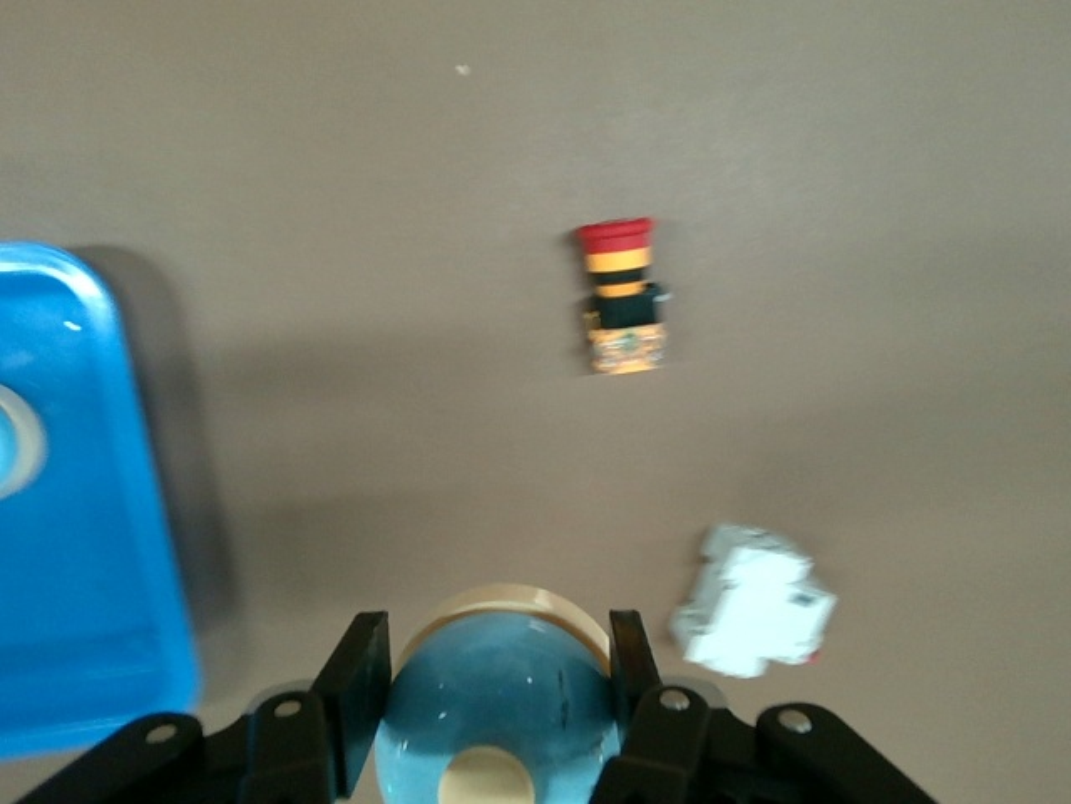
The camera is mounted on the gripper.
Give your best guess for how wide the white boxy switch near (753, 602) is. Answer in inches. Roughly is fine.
Best guess: 3 inches.
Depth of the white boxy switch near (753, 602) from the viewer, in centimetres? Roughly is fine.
Depth: 36 centimetres.
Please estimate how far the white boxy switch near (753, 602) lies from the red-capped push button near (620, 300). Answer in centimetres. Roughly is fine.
Somewhere around 18 centimetres.
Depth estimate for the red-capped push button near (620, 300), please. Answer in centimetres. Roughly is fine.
The red-capped push button near (620, 300) sits about 33 centimetres away.
